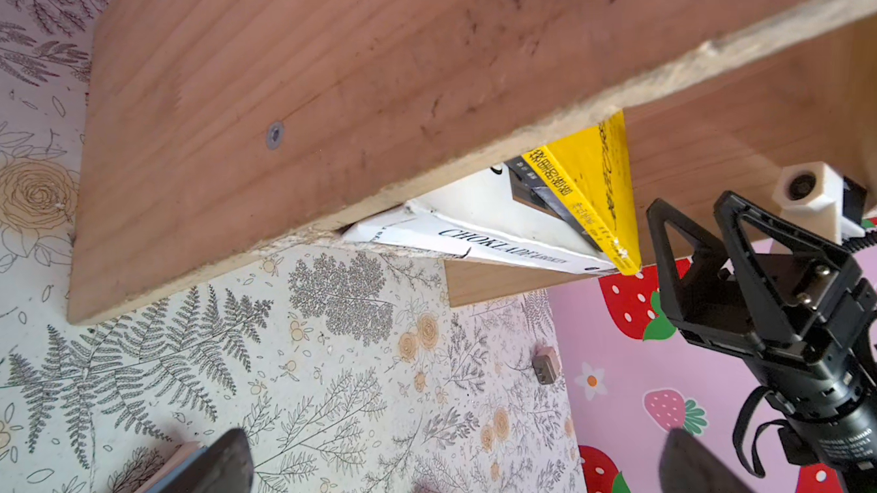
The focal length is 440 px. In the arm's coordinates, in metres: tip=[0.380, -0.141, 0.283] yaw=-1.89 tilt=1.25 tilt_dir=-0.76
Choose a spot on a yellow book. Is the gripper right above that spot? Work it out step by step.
Yellow book: at (570, 169)
Where the gripper would land: (50, 484)
Gap right in the image ≈ 0.095 m
Gap up in the image ≈ 0.125 m
Image right, in the arm's axes = (cos(yaw), sin(yaw)) = (cos(-1.89), sin(-1.89)) = (-0.314, -0.949)
Image up, in the arm's axes = (-sin(yaw), cos(yaw)) = (0.949, -0.314)
Move = gap right × image right + gap up × image up = 0.095 × (-0.314, -0.949) + 0.125 × (0.949, -0.314) = (0.089, -0.129) m
Target = tip + move = (0.380, -0.141) + (0.089, -0.129) = (0.469, -0.270) m
Length of the move = √(0.089² + (-0.129)²) = 0.157 m
Lined up (within 0.02 m)? 0.157 ≥ 0.02, so no
